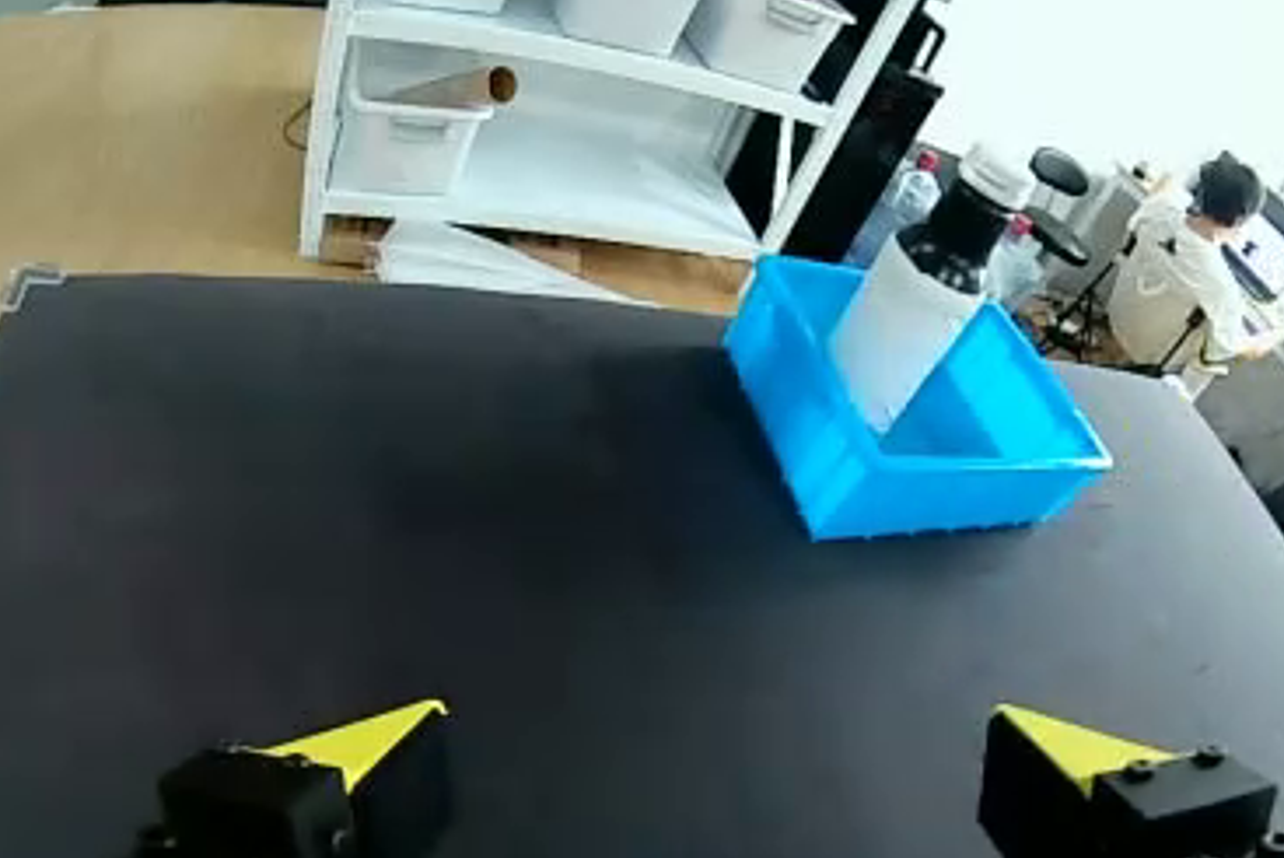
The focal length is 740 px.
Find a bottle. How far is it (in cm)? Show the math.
Location: (918, 292)
Edge pixels: (880, 255), (971, 315)
Apparent size = sqrt((971 - 880)^2 + (315 - 255)^2) = 109 px
True size: about 6.0 cm
Distance from the camera = focal length * true size / apparent size = 740 * 6.0 / 109 = 40.7 cm
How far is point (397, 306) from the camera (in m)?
0.391
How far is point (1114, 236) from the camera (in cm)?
237.3
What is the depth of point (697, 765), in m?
0.286
